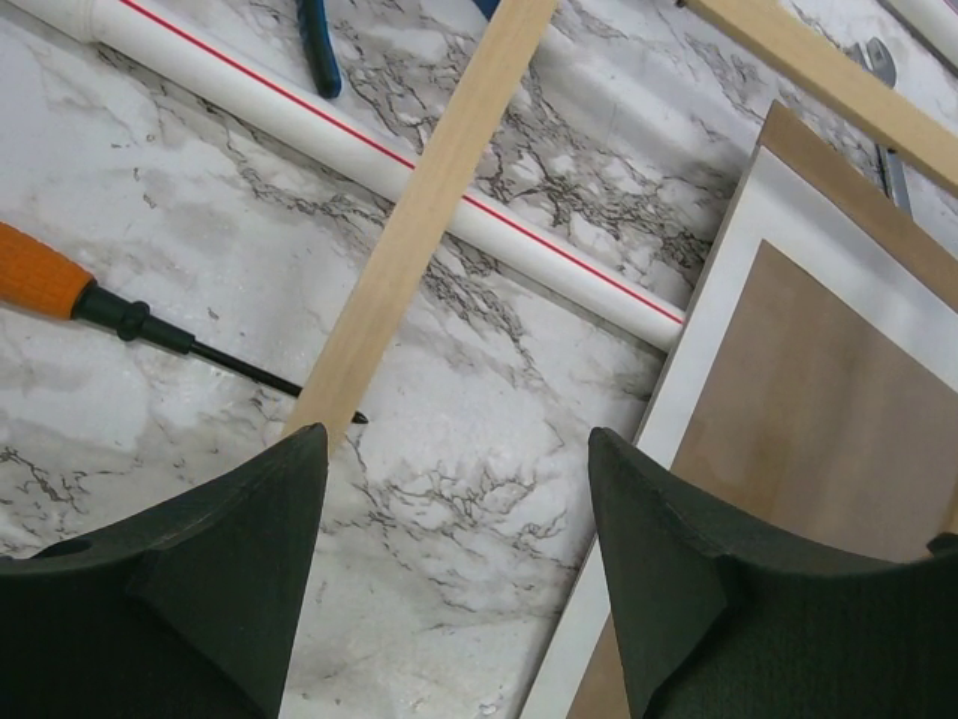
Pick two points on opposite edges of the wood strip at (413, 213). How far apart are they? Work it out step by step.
True span: about 1.7 cm
Edges: (397, 205), (443, 228)
Apparent span = sqrt((443 - 397)^2 + (228 - 205)^2) = 51 px
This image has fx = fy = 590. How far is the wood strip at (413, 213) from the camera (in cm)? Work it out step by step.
Distance from the camera = focal length * true span / apparent span = 590 * 1.7 / 51 = 19.7 cm
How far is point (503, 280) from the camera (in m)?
0.312
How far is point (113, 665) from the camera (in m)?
0.064
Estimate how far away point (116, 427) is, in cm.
23.3
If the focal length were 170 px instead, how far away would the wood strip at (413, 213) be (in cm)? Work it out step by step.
Distance from the camera = focal length * true span / apparent span = 170 * 1.7 / 51 = 5.7 cm
